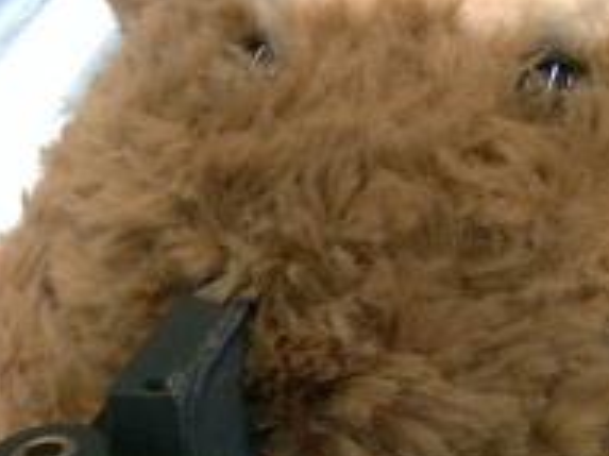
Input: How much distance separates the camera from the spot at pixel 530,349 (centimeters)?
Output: 7.8
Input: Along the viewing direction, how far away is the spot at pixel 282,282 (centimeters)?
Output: 8.4
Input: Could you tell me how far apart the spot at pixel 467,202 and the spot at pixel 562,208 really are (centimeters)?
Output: 1.2
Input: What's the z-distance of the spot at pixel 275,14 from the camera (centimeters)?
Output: 9.3
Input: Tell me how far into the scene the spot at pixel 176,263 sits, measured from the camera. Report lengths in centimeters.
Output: 9.0
